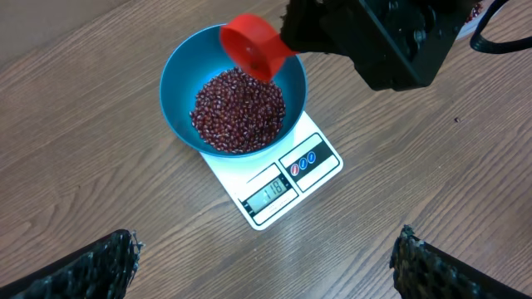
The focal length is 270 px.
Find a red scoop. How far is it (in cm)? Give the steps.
Pixel: (255, 48)
Edges: (230, 21), (279, 70)
Size in pixels = sqrt((279 - 230)^2 + (70 - 21)^2) = 69 px
True size ≈ 5.8 cm
Depth = focal length * true size / size in pixels = 270 * 5.8 / 69 = 22.7 cm
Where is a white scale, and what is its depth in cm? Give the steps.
Pixel: (270, 178)
Edges: (229, 194), (320, 131)
Size in pixels = sqrt((320 - 229)^2 + (194 - 131)^2) = 111 px
True size ≈ 15.0 cm
Depth = focal length * true size / size in pixels = 270 * 15.0 / 111 = 36.5 cm
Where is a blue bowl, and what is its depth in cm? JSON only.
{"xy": [198, 61], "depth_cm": 34.6}
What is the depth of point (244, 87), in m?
0.36
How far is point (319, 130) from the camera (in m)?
0.38
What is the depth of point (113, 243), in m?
0.08
